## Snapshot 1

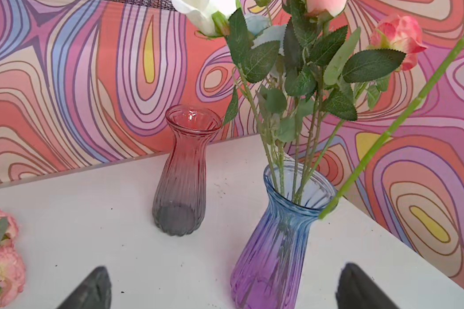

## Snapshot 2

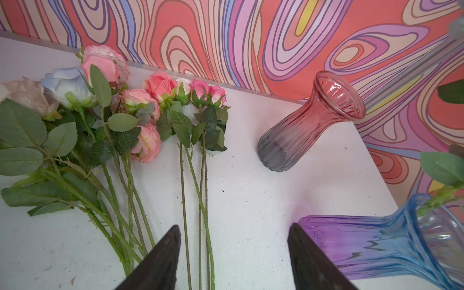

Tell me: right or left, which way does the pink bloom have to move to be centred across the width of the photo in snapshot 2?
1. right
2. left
1
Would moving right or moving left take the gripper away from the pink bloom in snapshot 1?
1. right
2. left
1
